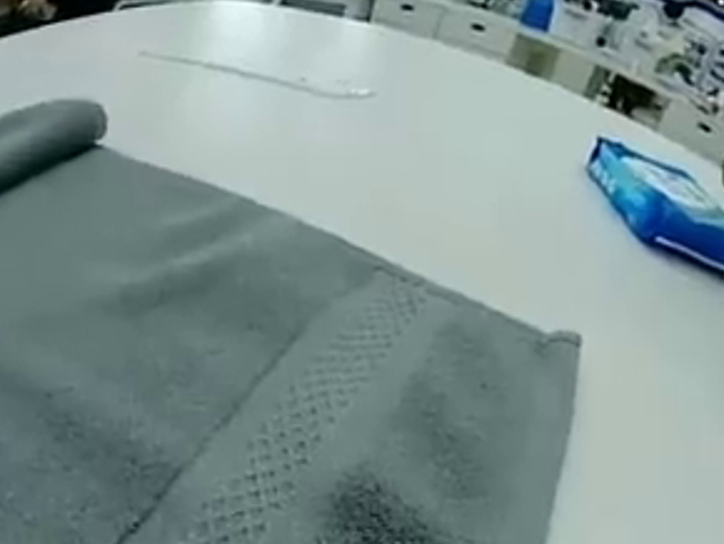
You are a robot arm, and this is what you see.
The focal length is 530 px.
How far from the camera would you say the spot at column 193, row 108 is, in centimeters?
The spot at column 193, row 108 sits about 39.1 cm away.

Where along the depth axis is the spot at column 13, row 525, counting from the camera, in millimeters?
102 mm, roughly.

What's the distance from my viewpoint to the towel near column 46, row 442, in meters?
I'd say 0.124 m.

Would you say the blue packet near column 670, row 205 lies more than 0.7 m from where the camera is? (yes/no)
no

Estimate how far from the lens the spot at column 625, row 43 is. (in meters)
2.679 m or so.

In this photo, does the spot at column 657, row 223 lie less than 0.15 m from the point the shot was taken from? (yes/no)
no

